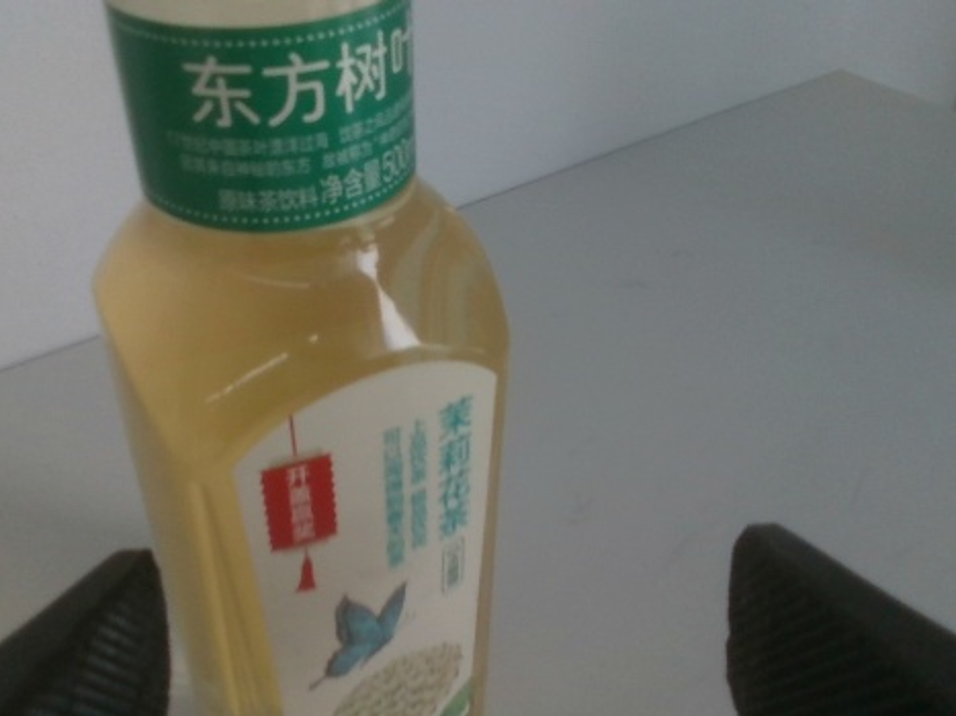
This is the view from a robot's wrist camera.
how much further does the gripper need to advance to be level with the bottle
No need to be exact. Estimated 38 millimetres.
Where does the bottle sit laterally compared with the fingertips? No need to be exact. Around 23 millimetres left.
